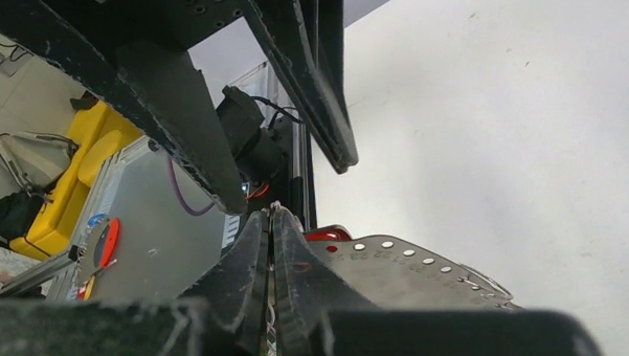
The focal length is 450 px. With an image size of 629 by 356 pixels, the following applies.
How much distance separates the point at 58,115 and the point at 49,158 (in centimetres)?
58.3

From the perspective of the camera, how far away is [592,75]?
44.2 cm

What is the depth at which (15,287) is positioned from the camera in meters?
0.884

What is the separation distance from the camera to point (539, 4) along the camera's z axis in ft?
1.756

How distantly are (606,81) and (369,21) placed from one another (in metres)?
0.387

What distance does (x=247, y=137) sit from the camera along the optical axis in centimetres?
61.0

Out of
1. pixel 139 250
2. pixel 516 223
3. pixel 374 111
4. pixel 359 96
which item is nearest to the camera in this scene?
pixel 516 223

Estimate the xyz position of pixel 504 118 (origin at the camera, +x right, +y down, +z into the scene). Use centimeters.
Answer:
(19.0, -6.0, 46.9)

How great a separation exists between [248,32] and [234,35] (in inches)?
1.08

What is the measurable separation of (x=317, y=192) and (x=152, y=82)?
1.357 ft

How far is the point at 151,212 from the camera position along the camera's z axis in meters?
0.779

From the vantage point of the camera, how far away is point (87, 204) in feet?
3.161

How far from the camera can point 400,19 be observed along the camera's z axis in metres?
0.687

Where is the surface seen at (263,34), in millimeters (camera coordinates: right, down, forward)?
(-16, -44, 135)

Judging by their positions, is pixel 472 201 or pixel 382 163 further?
pixel 382 163

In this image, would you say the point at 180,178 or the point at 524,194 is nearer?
the point at 524,194

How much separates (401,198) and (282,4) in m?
0.375

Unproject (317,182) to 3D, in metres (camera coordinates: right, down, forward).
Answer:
(0.003, 0.006, 0.575)

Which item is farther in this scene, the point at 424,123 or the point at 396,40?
the point at 396,40

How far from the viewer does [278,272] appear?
0.094m

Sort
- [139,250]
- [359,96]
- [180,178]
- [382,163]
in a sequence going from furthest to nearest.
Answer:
[180,178], [139,250], [359,96], [382,163]

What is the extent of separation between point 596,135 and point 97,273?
0.735m

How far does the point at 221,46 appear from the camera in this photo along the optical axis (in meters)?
0.862
